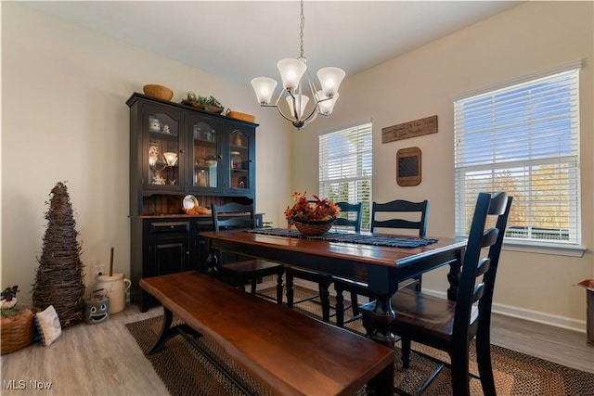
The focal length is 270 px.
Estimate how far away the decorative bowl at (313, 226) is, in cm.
185.1
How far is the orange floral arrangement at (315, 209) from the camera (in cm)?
186.2
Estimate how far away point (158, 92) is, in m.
2.89
